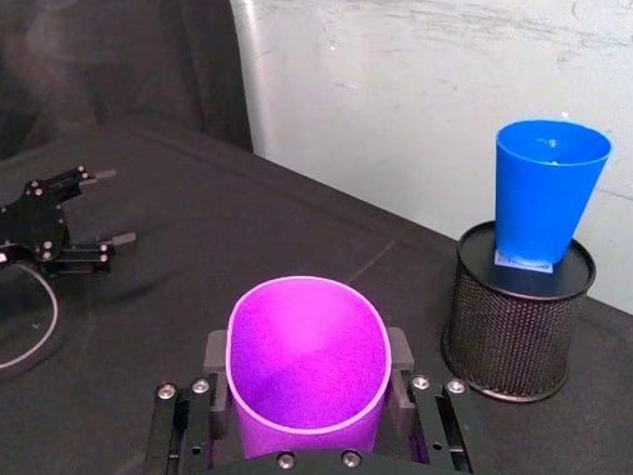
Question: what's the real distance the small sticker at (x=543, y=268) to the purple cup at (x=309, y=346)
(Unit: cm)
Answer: 22.2 cm

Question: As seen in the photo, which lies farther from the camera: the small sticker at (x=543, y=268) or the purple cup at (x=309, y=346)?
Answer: the small sticker

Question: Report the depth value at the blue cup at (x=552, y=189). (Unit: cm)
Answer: 28.0 cm

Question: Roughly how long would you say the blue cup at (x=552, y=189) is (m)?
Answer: 0.092 m

